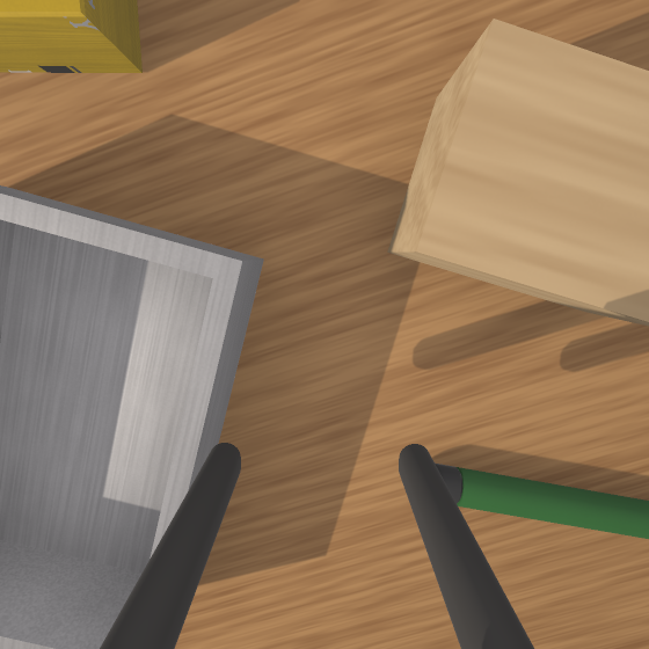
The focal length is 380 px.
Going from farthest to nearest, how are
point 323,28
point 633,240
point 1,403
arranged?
1. point 1,403
2. point 323,28
3. point 633,240

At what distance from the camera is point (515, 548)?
17.1 centimetres

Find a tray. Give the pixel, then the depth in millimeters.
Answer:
[102, 405], 156 millimeters

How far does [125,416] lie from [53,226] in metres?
0.082

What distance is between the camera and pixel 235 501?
167 mm

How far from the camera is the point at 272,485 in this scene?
166 mm

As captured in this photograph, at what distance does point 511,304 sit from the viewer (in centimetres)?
15.1

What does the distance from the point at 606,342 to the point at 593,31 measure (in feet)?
0.370

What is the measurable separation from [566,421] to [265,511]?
133 mm

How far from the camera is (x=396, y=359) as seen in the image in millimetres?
155

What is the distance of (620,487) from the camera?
166 millimetres

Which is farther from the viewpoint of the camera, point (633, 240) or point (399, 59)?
point (399, 59)

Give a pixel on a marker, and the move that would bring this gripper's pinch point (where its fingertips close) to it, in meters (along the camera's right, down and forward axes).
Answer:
[547, 502], offset (0.089, 0.028, 0.032)

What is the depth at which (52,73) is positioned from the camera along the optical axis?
0.136 meters

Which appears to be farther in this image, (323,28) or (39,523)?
(39,523)

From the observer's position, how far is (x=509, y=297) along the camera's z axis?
0.151 m

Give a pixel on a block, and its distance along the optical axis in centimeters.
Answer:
[537, 175], 9.7 centimeters

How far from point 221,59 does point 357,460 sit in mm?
162

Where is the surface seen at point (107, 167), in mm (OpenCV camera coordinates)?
(-80, -58, 142)

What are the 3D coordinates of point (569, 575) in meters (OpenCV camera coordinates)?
(0.111, 0.114, 0.174)
